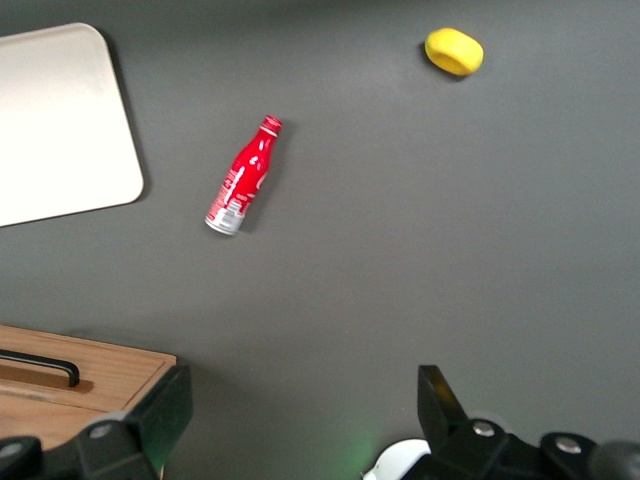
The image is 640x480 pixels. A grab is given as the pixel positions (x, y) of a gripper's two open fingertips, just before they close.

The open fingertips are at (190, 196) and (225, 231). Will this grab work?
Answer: No

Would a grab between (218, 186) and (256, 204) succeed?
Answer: Yes

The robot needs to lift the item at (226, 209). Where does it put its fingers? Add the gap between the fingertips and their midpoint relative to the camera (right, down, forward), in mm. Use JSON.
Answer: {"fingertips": [[227, 163], [269, 185]], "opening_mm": 72, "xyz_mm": [-118, -104, 601]}

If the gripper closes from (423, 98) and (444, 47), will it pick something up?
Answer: No

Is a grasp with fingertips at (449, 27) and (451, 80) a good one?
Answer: Yes

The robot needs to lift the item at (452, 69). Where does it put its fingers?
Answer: [[442, 84], [466, 25]]

